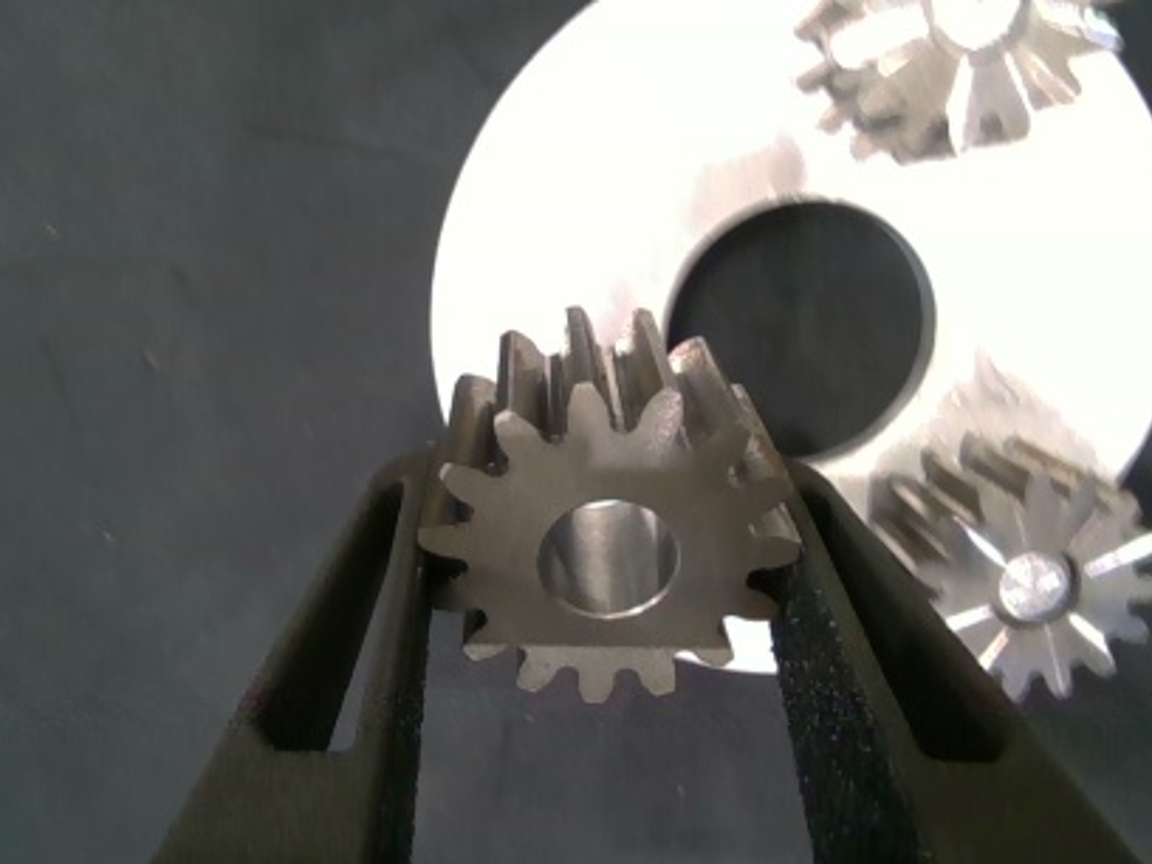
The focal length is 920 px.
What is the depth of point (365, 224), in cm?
17.4
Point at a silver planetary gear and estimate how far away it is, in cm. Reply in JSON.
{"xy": [1020, 537], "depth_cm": 15.1}
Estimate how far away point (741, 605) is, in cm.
10.3
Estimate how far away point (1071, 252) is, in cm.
16.6
